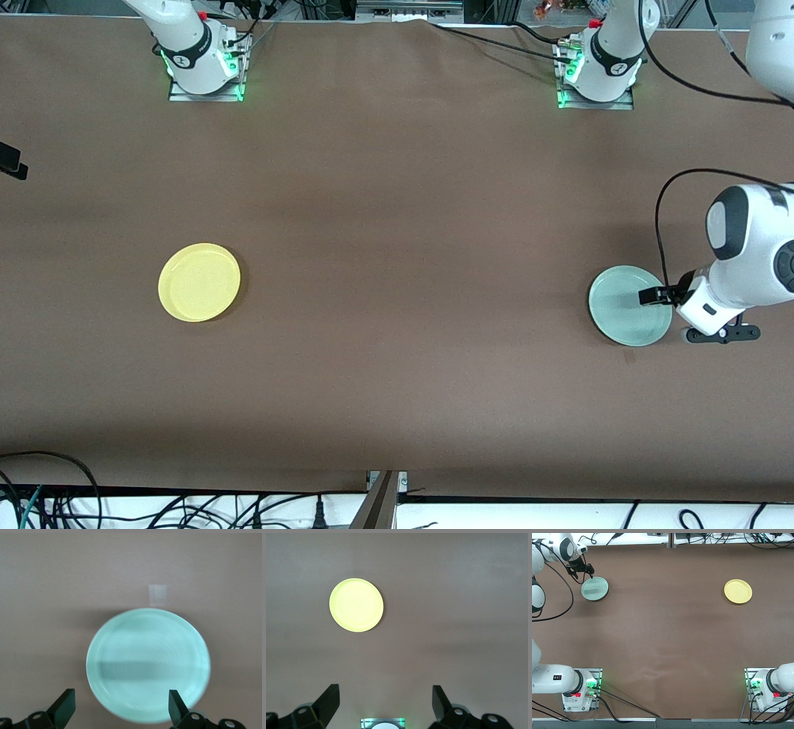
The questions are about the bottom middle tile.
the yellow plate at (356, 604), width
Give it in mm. About 187 mm.
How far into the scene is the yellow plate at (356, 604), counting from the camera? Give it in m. About 0.56 m.
